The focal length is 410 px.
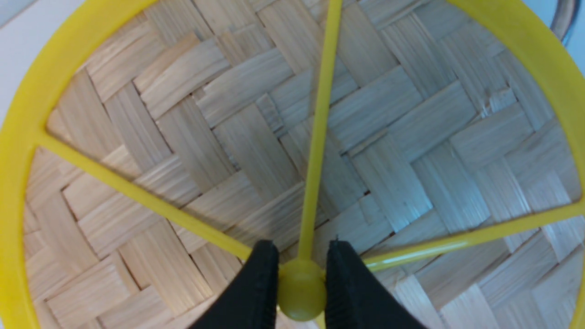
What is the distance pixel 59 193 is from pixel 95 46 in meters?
0.051

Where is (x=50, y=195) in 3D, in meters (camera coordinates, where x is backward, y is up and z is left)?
(-0.141, -0.009, 0.082)

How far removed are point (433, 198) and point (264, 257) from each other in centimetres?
7.0

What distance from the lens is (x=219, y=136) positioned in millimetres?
138

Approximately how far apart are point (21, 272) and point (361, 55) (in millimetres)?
138

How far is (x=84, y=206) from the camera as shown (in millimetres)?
140

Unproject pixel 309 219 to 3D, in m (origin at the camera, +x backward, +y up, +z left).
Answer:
(-0.137, -0.016, -0.005)

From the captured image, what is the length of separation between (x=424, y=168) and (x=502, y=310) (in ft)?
0.185

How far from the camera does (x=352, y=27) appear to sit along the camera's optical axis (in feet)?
0.471

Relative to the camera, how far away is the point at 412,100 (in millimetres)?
144

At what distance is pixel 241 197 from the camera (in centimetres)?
13.8

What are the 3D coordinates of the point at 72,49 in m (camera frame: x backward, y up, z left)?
(-0.140, 0.041, 0.074)

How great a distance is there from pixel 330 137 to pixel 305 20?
0.041 meters

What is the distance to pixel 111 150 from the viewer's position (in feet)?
0.459

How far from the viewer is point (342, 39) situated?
0.468 feet

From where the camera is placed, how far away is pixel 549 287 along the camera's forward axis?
145 mm

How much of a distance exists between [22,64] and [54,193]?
14.2cm

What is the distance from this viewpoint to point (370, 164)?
0.142m
